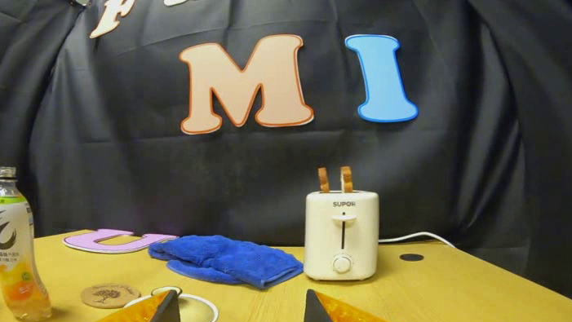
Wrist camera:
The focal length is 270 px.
Operator: Need to know how much deeper the point at x=386, y=68 is than the point at x=47, y=305. Tell me briefly.
Robot: Something like 20.9 inches.
Operator: How far back from the lens is the point at x=210, y=248? Tell me briefly.
Robot: I'd say 20.7 inches.
Operator: From the viewpoint of this shot, is the point at x=57, y=297 under 4 inches away? (yes/no)
Robot: No.
Operator: Estimate depth: the point at x=382, y=85. Tell me briefly.
Robot: Roughly 27.6 inches from the viewpoint.
Operator: Compared with the point at x=174, y=267, is the point at x=359, y=4 closer to the camera? (yes/no)
Robot: No.
Operator: what's the real distance the point at x=47, y=305 to the point at x=386, y=68
Tell me briefly.
Robot: I get 37.5 inches.
Operator: Could you work out the distance between the point at x=174, y=267 and the point at x=382, y=85? Tell me briefly.
Robot: The distance is about 30.0 inches.
